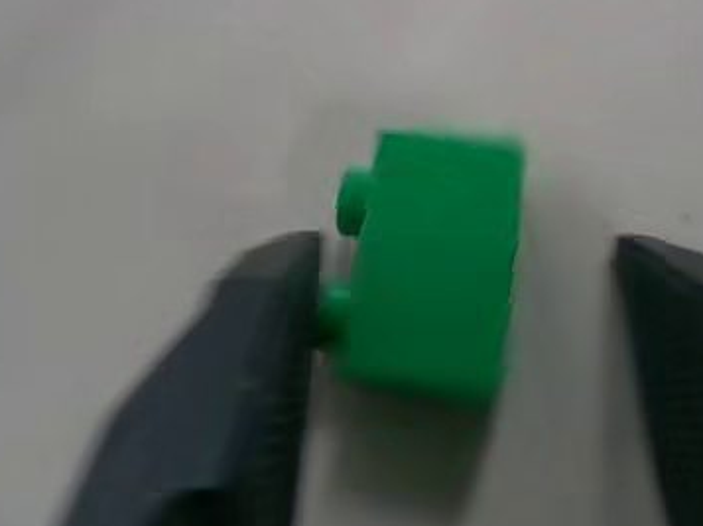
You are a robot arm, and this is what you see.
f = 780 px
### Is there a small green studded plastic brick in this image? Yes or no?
Yes.

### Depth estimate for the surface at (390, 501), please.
9.5 centimetres.

